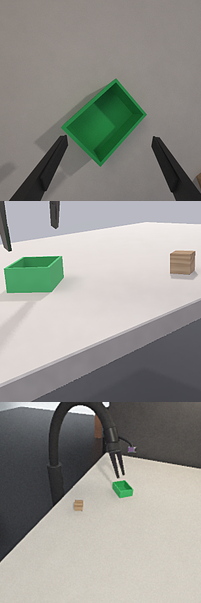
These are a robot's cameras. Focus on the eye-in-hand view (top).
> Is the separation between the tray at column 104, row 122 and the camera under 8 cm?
no
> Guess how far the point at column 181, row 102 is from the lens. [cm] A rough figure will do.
around 23 cm
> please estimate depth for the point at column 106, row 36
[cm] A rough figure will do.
around 21 cm
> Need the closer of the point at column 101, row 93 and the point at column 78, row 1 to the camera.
the point at column 101, row 93
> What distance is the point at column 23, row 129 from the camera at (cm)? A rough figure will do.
around 18 cm
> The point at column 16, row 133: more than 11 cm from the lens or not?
yes
